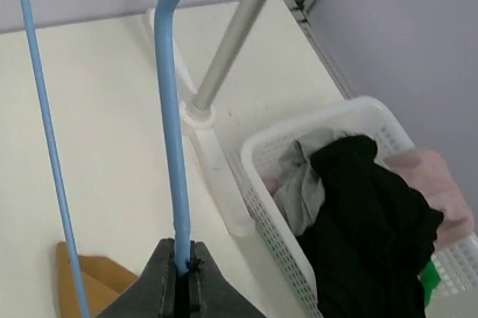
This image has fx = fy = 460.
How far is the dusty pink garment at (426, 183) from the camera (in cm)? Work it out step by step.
Actual size ≈ 13.4 cm
Edge pixels: (408, 151), (460, 239)
Apparent size = √((460 − 408)² + (239 − 151)²) = 102 px
Depth = focal length × actual size ÷ apparent size = 460 × 13.4 ÷ 102 = 60.4 cm
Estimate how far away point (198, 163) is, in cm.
63.7
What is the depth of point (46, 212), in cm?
54.1
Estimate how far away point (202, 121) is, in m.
0.64
